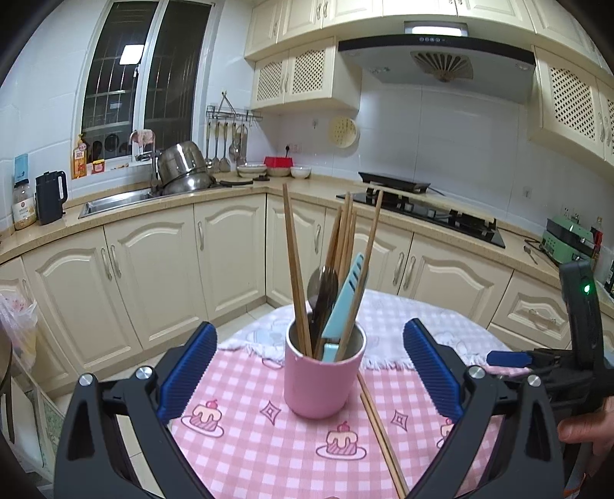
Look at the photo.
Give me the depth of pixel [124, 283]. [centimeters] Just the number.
77.9

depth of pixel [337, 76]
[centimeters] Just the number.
105.8

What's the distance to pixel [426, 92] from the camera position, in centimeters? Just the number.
100.3

